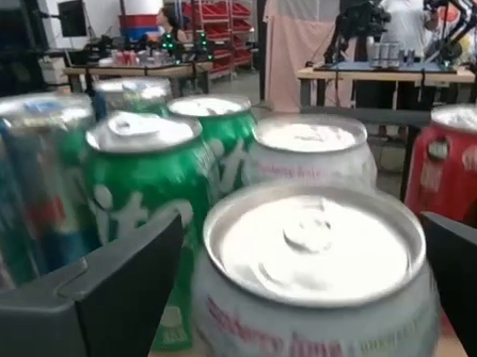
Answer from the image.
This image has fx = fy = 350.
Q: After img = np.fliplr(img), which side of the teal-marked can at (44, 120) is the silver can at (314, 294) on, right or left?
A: Left.
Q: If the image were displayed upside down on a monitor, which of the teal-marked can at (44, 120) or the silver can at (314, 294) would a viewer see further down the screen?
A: The teal-marked can.
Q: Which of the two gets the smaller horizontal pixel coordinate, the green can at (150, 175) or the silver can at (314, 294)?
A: The green can.
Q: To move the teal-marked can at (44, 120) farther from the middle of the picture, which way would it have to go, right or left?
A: Left.
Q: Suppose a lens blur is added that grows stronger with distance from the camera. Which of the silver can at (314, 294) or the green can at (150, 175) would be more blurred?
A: The green can.
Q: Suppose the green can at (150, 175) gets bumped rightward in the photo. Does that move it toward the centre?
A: Yes.
